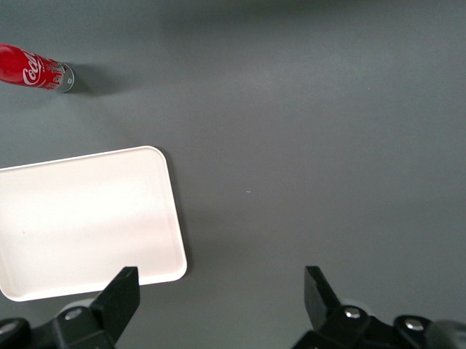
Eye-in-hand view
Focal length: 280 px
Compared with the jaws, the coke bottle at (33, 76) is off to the left.
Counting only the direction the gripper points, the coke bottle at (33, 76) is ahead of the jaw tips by 27cm.
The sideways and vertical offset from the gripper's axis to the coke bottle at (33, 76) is 29cm to the left and 16cm up.
